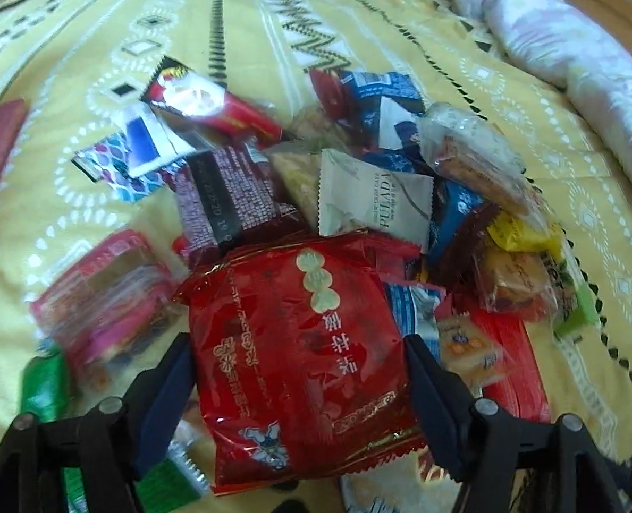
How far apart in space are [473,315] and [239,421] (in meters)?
0.15

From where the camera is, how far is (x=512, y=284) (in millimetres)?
173

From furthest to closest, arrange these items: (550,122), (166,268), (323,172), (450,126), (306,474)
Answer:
1. (550,122)
2. (450,126)
3. (323,172)
4. (166,268)
5. (306,474)

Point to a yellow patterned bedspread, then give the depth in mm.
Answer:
(246,29), 354 mm

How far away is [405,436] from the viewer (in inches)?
3.74

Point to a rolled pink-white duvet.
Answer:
(618, 98)

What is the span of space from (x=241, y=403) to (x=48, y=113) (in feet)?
0.96

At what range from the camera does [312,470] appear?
91mm

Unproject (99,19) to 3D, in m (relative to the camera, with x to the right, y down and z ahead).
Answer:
(-0.315, -0.361, 0.309)

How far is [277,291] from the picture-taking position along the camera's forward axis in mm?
112

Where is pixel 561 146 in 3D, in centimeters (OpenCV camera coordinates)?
(37.6, -16.6, 37.1)

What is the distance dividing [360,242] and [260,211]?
0.06 metres

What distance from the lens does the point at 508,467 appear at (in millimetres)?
50

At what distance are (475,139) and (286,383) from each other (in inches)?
8.04

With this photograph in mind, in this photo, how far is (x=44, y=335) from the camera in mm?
119

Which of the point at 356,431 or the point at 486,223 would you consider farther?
the point at 486,223

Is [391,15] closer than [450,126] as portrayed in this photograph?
No

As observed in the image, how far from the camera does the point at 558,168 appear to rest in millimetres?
344

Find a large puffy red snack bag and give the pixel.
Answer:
(294, 305)

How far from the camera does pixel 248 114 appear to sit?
0.19m
